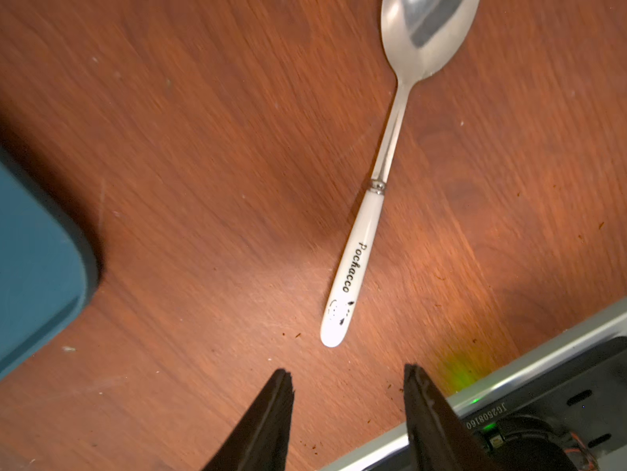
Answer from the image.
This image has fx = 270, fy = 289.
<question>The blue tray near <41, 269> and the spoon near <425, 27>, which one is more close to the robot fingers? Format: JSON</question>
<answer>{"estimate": "spoon"}</answer>
